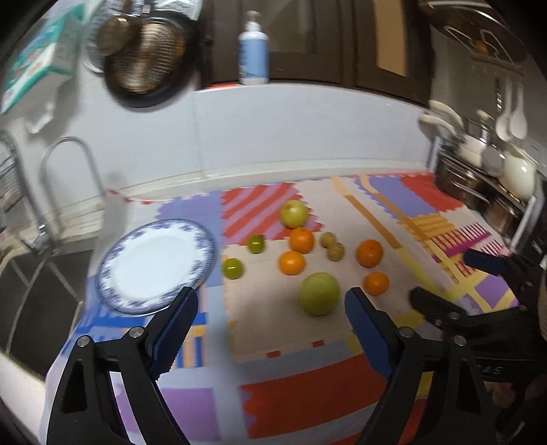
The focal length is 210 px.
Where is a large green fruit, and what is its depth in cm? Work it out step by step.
Position in the image: (320, 289)
Edge pixels: (315, 315), (323, 272)
Span in pixels = √((323 − 315)² + (315 − 272)²) = 44 px
Physical span ≈ 5.0 cm
Depth = focal length × physical span ÷ span in pixels = 210 × 5.0 ÷ 44 = 23.9 cm
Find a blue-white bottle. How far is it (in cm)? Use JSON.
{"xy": [253, 53], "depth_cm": 31.9}
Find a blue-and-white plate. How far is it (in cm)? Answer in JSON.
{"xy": [162, 257], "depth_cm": 31.8}
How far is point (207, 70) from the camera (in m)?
0.367
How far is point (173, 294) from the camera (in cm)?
24.8
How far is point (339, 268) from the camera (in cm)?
29.6
